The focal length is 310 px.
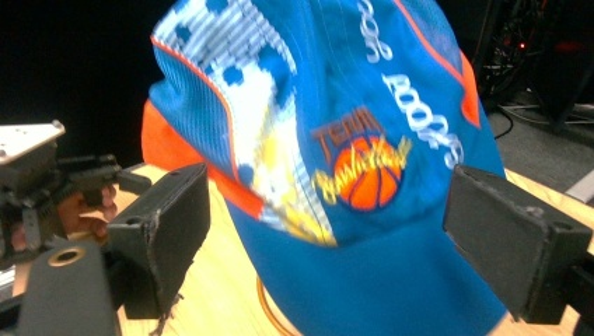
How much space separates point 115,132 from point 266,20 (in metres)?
1.296

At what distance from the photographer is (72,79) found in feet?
3.425

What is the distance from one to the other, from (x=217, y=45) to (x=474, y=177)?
5.08 inches

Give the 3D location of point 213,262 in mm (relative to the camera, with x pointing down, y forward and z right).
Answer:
(108, 347, -94)

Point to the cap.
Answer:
[364,161]

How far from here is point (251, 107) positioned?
15.1 centimetres

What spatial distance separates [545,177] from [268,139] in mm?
1567

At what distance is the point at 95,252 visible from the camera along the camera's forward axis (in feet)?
0.197

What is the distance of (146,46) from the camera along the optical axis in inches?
43.63

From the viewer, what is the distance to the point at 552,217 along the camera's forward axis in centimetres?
6.3

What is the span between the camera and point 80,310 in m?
0.047

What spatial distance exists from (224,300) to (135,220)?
27.7cm

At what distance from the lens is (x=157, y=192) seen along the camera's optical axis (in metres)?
0.076

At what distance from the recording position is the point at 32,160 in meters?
0.289

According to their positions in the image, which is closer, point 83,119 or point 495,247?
point 495,247

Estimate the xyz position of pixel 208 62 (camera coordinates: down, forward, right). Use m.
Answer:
(-0.053, 0.154, -0.045)

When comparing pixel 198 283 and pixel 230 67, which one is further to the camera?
pixel 198 283

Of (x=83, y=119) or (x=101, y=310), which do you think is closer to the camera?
(x=101, y=310)
